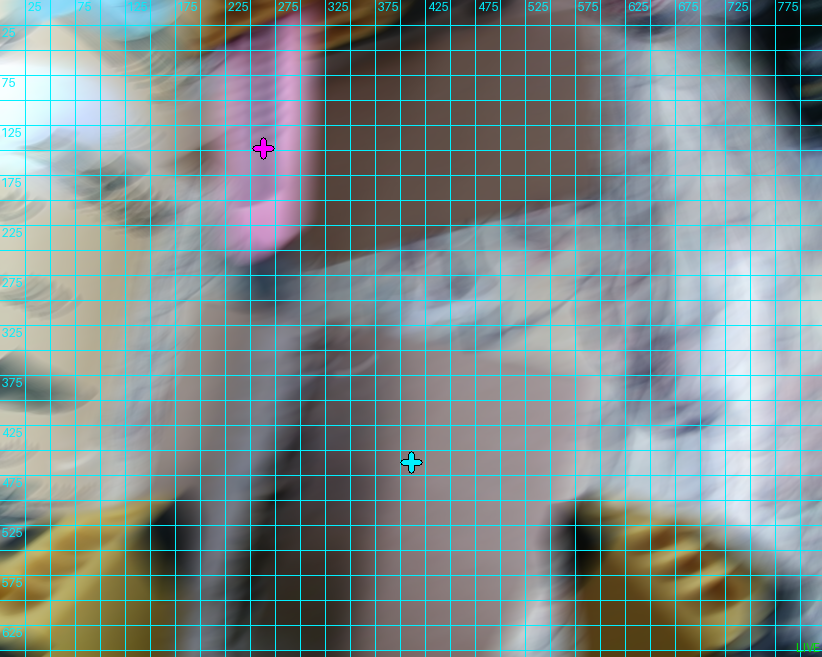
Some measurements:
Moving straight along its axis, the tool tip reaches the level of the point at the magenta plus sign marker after 6 cm.
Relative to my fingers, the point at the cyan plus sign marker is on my right.
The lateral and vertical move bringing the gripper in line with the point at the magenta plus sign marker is 2 cm left and 7 cm up.
